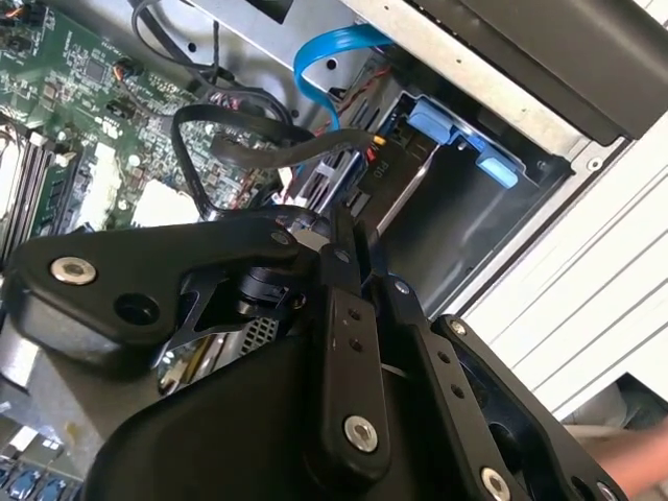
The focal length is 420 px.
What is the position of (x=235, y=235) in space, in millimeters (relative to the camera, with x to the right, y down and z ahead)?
(-24, -3, 103)

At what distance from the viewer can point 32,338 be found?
2.63 inches

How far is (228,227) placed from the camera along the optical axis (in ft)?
0.343

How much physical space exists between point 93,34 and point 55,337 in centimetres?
28.7

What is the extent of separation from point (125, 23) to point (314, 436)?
1.031 ft

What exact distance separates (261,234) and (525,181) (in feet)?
0.369

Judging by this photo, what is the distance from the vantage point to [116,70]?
0.268 m

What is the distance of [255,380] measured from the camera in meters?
0.076

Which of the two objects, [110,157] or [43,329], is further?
[110,157]

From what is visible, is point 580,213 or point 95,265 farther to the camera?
point 580,213

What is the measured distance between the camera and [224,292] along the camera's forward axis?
106 mm

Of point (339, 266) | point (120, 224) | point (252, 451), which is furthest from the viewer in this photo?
point (120, 224)

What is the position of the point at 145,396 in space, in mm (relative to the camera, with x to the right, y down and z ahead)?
(-31, 25, 69)

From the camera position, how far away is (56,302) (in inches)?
2.53

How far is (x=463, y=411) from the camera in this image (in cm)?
7.8

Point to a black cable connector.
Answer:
(339, 146)

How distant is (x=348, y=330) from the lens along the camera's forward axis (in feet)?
0.292

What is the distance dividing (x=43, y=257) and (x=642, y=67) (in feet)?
0.557
